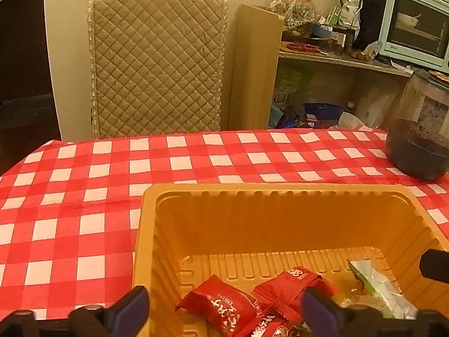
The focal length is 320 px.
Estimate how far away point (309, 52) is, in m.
0.861
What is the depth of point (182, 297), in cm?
27.1
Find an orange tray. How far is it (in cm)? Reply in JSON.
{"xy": [243, 233], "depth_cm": 30.4}
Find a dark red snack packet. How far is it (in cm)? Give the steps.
Position in the image: (233, 311)
Edges: (193, 290), (254, 328)
Size in the image = sqrt((254 - 193)^2 + (328 - 290)^2) = 72 px
Actual size ≈ 5.5 cm
Depth = focal length * actual size / size in the image = 320 * 5.5 / 72 = 24.4 cm
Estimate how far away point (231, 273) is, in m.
0.294
